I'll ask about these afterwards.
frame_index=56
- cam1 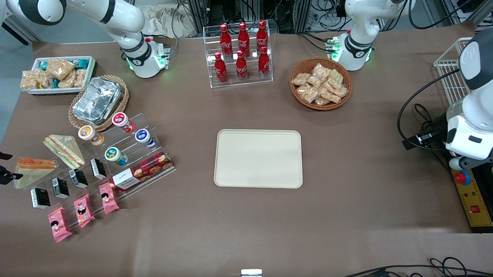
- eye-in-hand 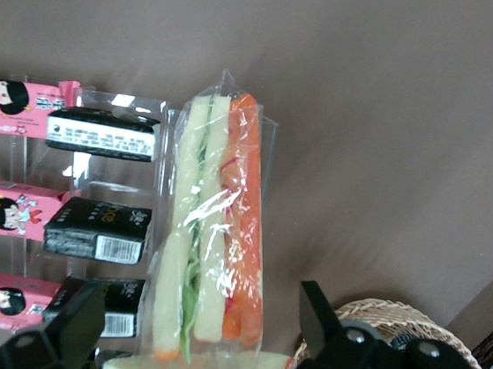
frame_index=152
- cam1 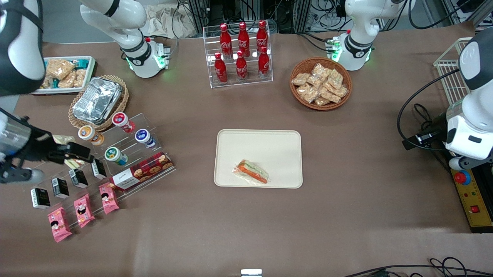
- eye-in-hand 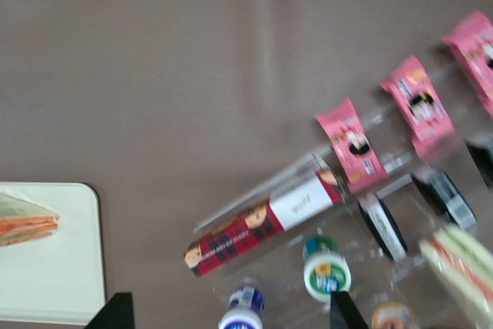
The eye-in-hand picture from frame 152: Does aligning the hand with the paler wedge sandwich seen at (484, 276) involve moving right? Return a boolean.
true
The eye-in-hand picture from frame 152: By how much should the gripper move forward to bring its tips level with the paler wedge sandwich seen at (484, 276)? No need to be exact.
19 cm
